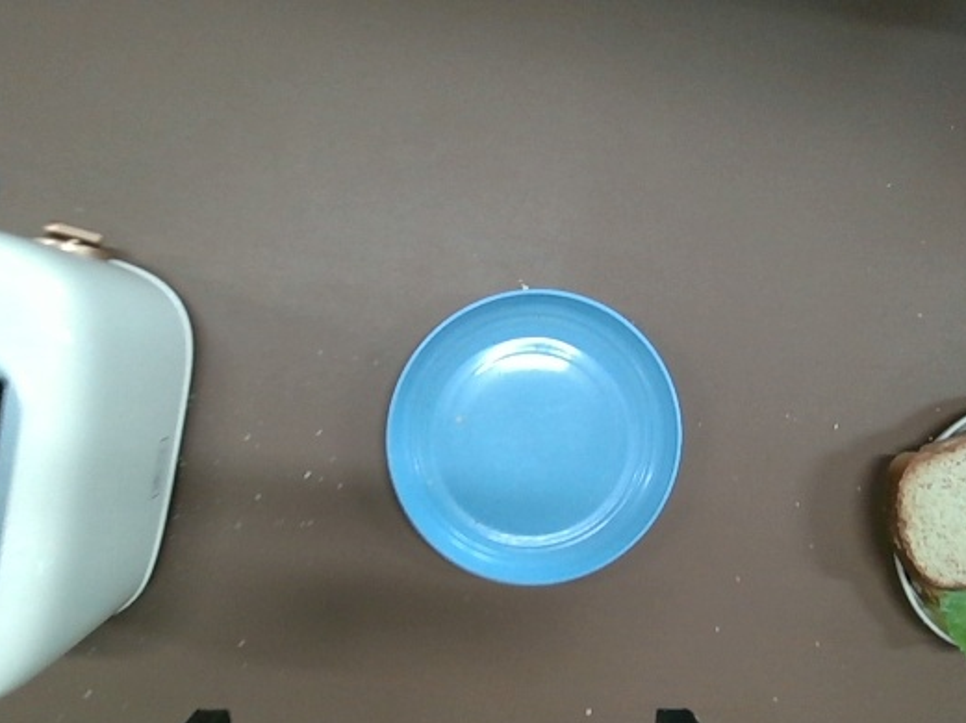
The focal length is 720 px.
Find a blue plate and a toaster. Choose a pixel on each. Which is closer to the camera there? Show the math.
Blue plate: at (536, 425), depth ≈ 49.4 cm
Toaster: at (43, 353), depth ≈ 30.9 cm
Compare the depths: 30.9 < 49.4
Closer: toaster
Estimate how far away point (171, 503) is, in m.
0.48
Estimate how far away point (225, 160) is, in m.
0.46
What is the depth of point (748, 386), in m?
0.52
